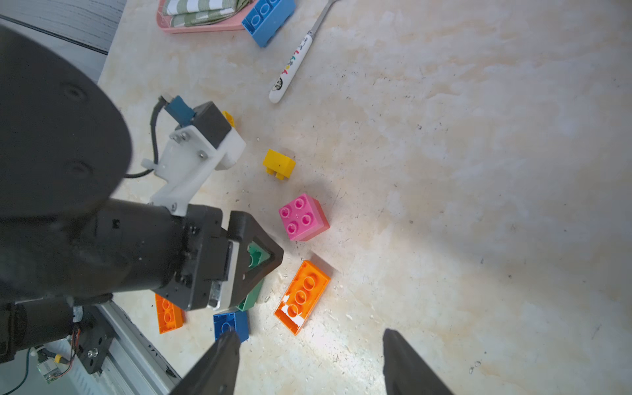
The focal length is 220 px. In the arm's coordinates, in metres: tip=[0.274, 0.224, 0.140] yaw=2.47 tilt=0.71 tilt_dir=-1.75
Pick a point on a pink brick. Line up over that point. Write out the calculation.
Pink brick: pixel (301, 214)
Going straight down, the gripper lands at: (363, 287)
Error right in the picture ≈ -0.048 m
Error up in the picture ≈ 0.062 m
Picture right, in the arm's axes = (cos(yaw), sin(yaw)) = (cos(2.47), sin(2.47)) = (-0.783, 0.622)
Picture up, in the arm's axes = (-sin(yaw), cos(yaw)) = (-0.622, -0.783)
Move = error right × picture right + error up × picture up = -0.048 × (-0.783, 0.622) + 0.062 × (-0.622, -0.783) = (-0.001, -0.078) m
Goal = tip + move = (0.274, 0.224) + (-0.001, -0.078) = (0.273, 0.146) m
Length of the move = √((-0.001)² + (-0.078)²) = 0.078 m
Already lined up (within 0.02 m)? 0.078 ≥ 0.02, so no
